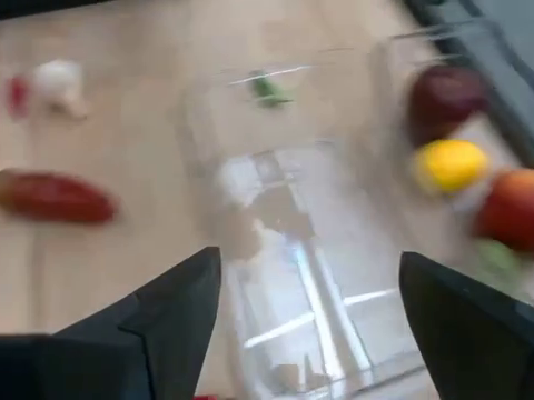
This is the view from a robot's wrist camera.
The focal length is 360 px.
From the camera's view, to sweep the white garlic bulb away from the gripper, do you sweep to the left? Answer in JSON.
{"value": "yes"}

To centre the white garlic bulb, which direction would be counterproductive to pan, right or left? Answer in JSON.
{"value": "right"}

